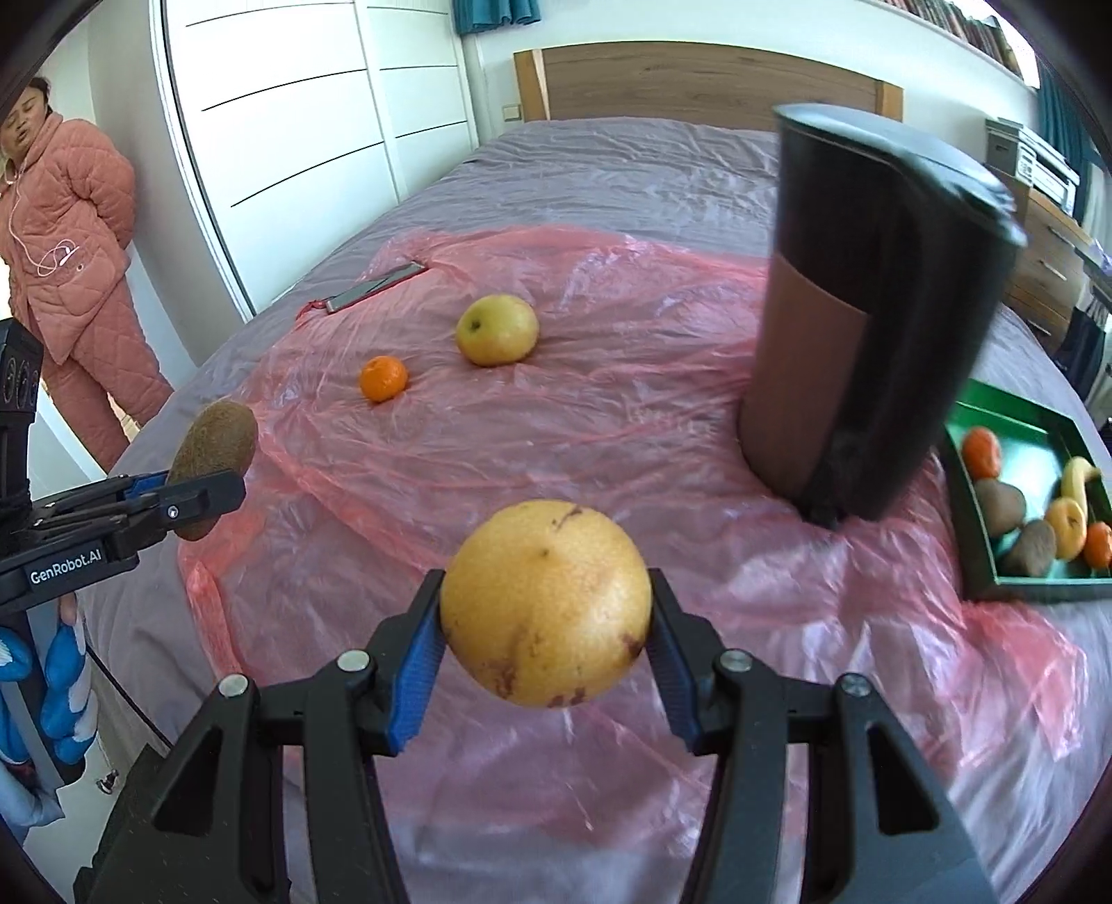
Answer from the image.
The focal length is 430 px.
How wide must the gripper open to fit around the yellow speckled pear?
=> 5.1 cm
